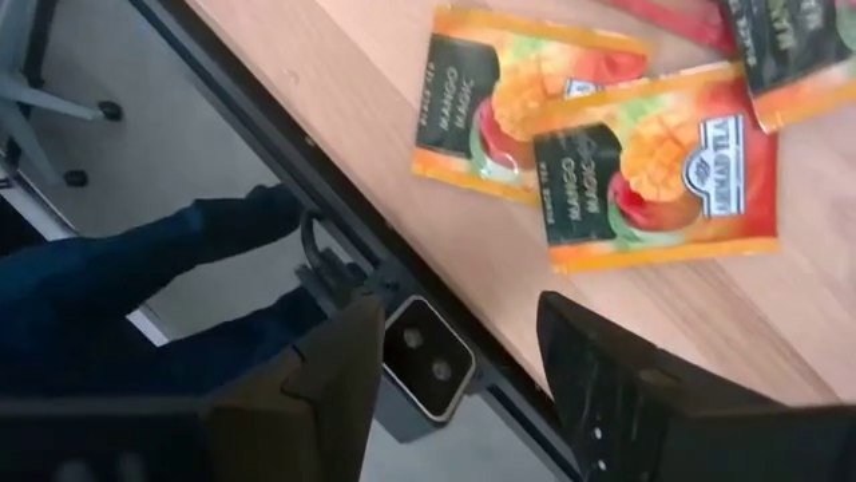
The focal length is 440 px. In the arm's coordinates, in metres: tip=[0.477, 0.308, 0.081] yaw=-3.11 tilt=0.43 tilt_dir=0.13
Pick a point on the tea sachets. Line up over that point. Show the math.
Tea sachets: at (657, 169)
Going straight down, the gripper lands at: (535, 212)
Gap right in the image ≈ 0.041 m
Gap up in the image ≈ 0.024 m
Image right, in the arm's axes = (cos(yaw), sin(yaw)) = (cos(-3.11), sin(-3.11)) = (-1.000, -0.032)
Image up, in the arm's axes = (-sin(yaw), cos(yaw)) = (0.032, -1.000)
Move = gap right × image right + gap up × image up = 0.041 × (-1.000, -0.032) + 0.024 × (0.032, -1.000) = (-0.040, -0.025) m
Target = tip + move = (0.477, 0.308) + (-0.040, -0.025) = (0.437, 0.283) m
Length of the move = √((-0.040)² + (-0.025)²) = 0.047 m
Lined up to begin with (within 0.02 m)? 0.047 ≥ 0.02, so no
